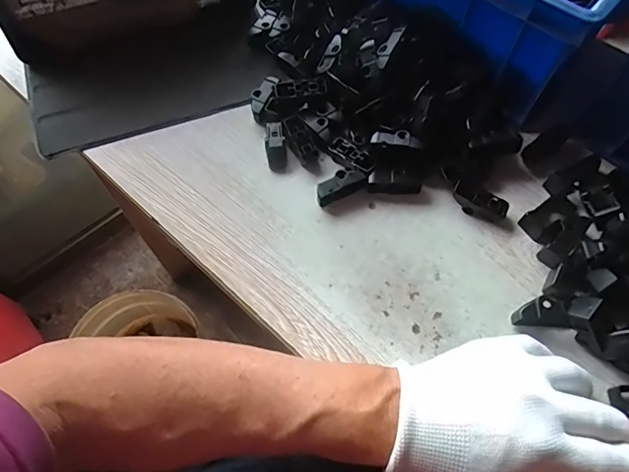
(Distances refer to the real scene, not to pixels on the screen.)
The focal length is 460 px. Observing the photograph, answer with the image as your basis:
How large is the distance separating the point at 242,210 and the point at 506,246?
22.9 centimetres

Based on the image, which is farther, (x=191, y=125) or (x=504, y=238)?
(x=191, y=125)

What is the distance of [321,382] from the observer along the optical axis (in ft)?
0.972

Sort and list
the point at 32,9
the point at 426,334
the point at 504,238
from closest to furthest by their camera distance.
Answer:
1. the point at 426,334
2. the point at 504,238
3. the point at 32,9

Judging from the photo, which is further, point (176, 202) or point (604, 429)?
point (176, 202)

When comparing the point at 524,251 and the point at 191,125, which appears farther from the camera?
the point at 191,125

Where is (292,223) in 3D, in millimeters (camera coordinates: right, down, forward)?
(-19, -11, 402)

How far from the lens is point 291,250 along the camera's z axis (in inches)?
15.34

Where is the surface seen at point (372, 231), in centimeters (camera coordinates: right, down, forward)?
(5.0, -0.4, 39.8)

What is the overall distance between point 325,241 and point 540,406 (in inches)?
7.79

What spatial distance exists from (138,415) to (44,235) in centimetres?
116.0

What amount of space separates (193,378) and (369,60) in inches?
11.90

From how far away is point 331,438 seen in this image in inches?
11.11

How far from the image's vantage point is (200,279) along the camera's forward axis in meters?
1.192

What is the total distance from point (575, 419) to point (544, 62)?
0.893ft

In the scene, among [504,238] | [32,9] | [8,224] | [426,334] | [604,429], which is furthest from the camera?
[8,224]

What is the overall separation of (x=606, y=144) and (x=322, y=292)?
289 mm

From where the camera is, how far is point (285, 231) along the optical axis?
0.398m

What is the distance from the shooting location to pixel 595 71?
42.4 centimetres

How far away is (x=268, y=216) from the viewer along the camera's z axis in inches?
15.89

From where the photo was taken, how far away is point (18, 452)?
23.6 cm

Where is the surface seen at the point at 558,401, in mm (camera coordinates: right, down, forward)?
(146, 99, 280)

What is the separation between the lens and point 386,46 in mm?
401
